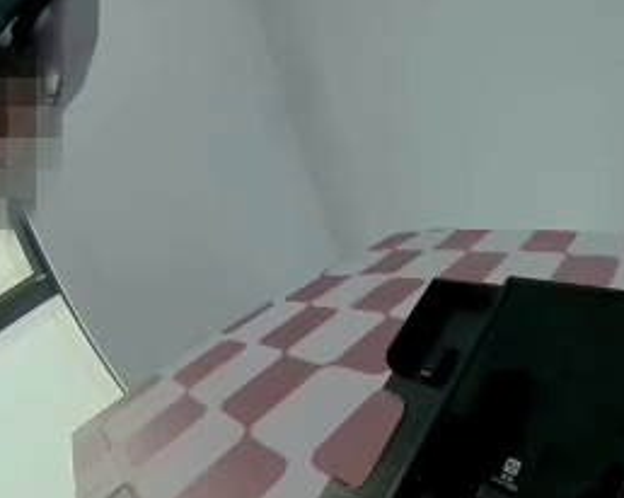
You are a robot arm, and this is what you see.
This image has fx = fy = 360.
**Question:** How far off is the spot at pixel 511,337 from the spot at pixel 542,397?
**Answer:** 0.03 m

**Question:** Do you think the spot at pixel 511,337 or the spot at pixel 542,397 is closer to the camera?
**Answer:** the spot at pixel 542,397

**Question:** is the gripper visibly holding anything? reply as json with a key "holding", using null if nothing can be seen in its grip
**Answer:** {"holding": null}

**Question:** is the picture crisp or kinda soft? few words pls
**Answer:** soft and a bit blurry

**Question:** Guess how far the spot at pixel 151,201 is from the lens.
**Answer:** 1.32 m

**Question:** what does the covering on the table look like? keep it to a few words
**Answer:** pink and white checkered

